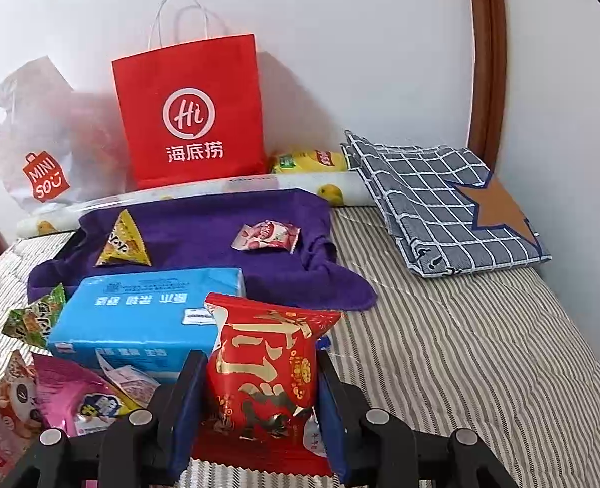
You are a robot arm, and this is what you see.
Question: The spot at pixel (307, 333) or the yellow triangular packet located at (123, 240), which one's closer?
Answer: spot at pixel (307, 333)

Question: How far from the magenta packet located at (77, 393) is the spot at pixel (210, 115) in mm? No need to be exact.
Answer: 416

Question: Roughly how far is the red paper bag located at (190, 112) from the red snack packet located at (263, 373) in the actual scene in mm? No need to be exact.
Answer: 443

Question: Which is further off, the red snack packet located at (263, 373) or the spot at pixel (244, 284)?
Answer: spot at pixel (244, 284)

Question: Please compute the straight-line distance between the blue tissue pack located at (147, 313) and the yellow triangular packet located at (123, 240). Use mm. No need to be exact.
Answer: 165

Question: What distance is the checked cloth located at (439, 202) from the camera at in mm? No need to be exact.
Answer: 426

